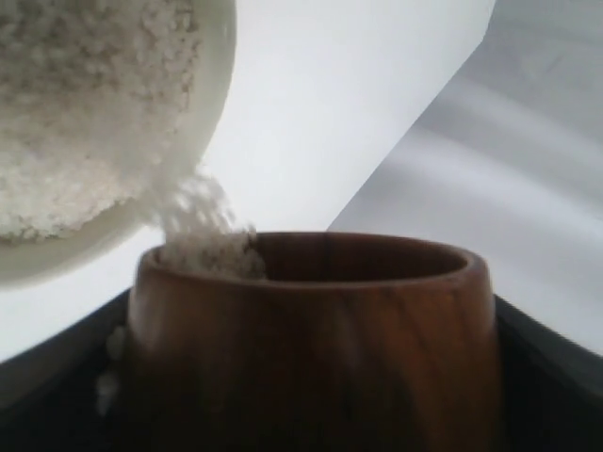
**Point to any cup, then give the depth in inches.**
(311, 340), 2.7 inches

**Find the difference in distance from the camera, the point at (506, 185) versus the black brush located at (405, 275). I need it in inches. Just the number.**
black brush not visible

